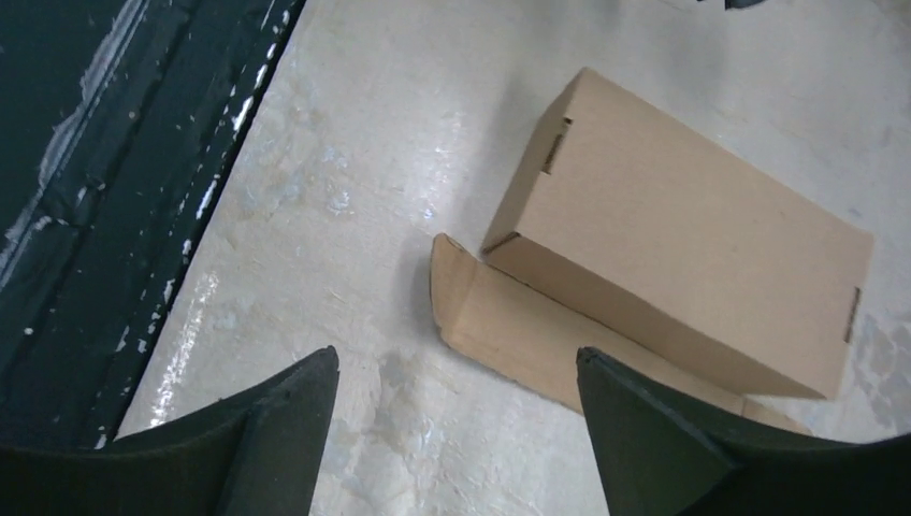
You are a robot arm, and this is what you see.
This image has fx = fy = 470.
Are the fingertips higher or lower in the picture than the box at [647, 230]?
lower
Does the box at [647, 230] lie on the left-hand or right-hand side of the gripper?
right
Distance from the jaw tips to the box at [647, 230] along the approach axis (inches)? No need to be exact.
3
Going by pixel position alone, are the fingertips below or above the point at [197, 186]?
below
